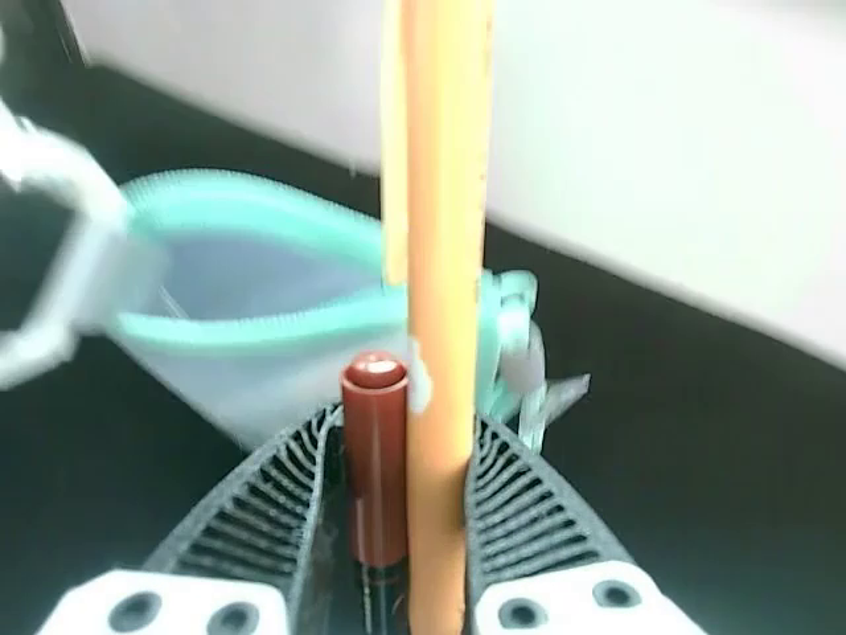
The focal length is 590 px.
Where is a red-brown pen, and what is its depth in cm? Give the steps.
Pixel: (374, 382)
Edges: (349, 493), (405, 493)
Span in the image = 405 − 349 = 56 px
Actual span ≈ 1.1 cm
Depth = focal length × actual span / span in the image = 590 × 1.1 / 56 = 11.6 cm
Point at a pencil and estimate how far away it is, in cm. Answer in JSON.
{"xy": [447, 32], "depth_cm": 8.0}
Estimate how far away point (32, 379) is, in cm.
37.2
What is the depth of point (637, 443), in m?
0.373
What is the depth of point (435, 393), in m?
0.105
